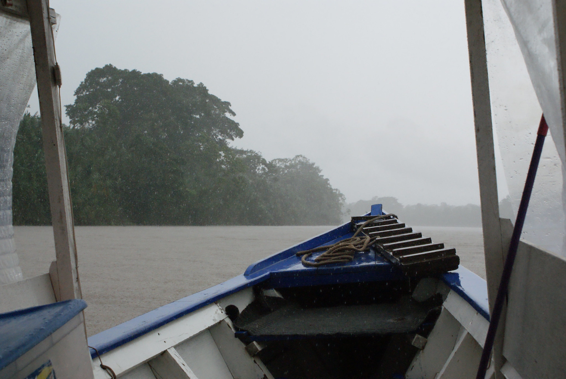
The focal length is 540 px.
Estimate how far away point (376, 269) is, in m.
3.065
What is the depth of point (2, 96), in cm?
178.7
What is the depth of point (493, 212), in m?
1.868
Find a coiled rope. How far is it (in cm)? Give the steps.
Position in the image: (342, 247)
Endpoints: (303, 264), (396, 217)
Size in the image = √((396 - 303)² + (264 - 217)²) = 104 px
Actual size ≈ 65.0 cm
Distance from the camera = focal length × actual size / size in the image = 540 × 65.0 / 104 = 337.5 cm
